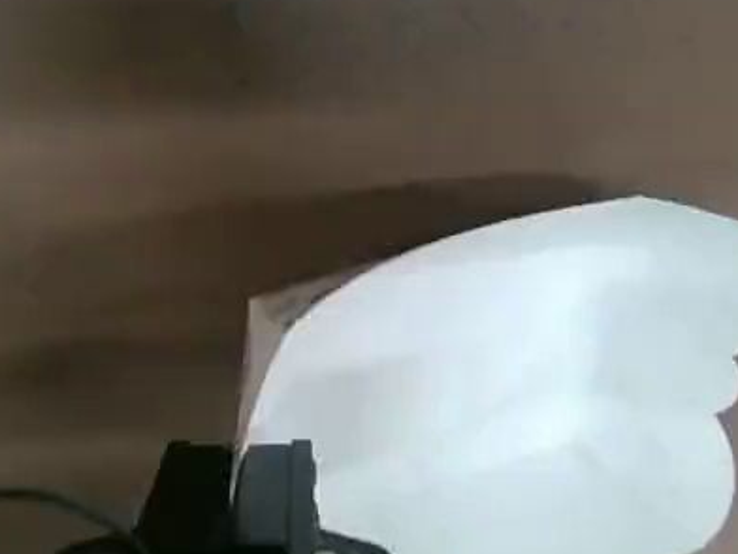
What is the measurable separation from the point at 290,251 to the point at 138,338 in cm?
4.8

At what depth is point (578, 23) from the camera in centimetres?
19.7

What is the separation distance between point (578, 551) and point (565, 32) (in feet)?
0.508

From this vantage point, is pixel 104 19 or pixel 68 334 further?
pixel 68 334

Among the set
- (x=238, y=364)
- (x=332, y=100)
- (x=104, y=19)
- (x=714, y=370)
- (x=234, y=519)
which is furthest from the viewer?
(x=714, y=370)

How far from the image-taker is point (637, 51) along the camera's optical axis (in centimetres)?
20.5

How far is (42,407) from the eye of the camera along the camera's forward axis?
0.643 ft

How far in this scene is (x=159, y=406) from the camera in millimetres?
206

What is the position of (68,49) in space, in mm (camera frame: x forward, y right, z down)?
(162, -71, -53)

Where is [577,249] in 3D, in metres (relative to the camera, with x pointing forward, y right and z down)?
(0.207, 0.056, -0.008)

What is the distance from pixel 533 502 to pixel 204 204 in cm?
13.8

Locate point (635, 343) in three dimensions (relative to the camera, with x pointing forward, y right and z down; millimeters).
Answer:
(228, 78, 20)

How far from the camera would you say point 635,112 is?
0.213 metres

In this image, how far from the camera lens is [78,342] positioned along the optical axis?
191 millimetres

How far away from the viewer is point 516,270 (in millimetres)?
211

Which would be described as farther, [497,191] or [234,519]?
[497,191]

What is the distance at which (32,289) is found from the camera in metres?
0.182

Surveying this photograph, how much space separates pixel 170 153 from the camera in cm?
17.9

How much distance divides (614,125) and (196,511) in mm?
158

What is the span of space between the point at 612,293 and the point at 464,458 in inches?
2.67

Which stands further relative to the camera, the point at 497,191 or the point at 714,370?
the point at 714,370

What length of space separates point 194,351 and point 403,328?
0.194 feet

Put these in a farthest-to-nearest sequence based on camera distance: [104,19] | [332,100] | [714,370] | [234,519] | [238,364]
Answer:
[714,370] > [238,364] > [332,100] > [104,19] > [234,519]
